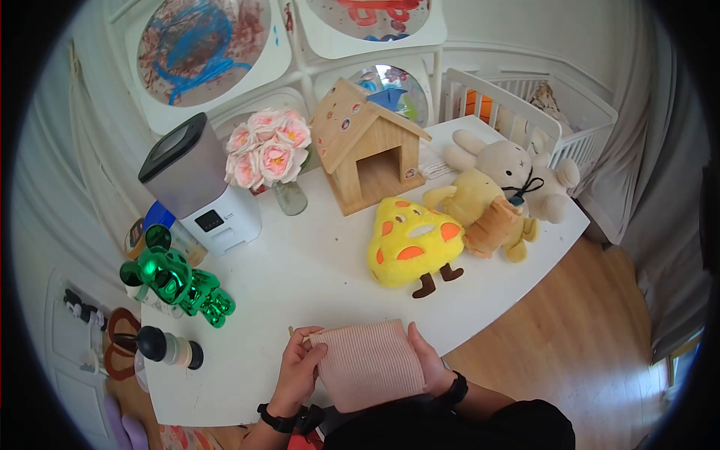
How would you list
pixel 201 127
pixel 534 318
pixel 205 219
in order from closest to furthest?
1. pixel 201 127
2. pixel 205 219
3. pixel 534 318

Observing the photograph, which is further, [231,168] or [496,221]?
[231,168]

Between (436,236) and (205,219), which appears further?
(205,219)

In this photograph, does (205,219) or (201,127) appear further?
(205,219)

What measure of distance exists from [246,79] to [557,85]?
1.786 meters

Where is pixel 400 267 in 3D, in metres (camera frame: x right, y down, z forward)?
(0.058, 0.079, 0.380)

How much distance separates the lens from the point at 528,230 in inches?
15.84

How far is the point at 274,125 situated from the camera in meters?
0.394

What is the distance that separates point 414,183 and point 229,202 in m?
0.459

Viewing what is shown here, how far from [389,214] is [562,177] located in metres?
0.426

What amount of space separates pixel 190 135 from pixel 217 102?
174 millimetres

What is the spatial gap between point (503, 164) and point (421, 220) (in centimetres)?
26.2

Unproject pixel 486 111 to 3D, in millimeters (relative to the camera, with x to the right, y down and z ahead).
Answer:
(495, -447, 779)

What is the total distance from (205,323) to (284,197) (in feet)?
1.238

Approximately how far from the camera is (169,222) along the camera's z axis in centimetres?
40.0

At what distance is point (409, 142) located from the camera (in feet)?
1.588

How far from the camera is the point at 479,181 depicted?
1.358 ft

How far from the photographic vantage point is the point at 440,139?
0.716m

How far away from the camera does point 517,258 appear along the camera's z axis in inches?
16.03

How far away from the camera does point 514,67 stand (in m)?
0.964

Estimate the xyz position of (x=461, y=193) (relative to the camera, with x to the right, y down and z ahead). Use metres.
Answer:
(0.182, -0.051, 0.415)

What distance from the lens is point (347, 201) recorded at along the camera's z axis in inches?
21.57

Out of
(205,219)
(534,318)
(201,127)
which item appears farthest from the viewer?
(534,318)
